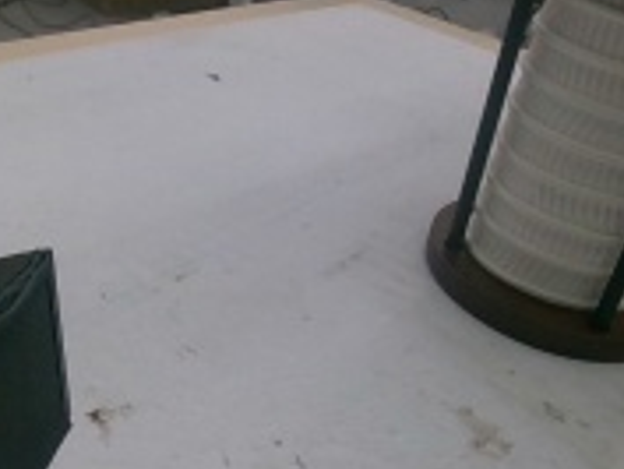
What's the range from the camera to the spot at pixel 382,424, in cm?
Estimated at 23 cm.
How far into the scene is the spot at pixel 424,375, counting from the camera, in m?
It's 0.26 m away.
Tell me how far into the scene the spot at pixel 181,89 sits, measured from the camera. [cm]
About 44 cm.
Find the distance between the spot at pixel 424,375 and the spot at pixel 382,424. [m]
The distance is about 0.03 m.
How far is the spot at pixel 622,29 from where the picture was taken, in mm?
241 mm or so.
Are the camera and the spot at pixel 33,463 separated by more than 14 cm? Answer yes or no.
no
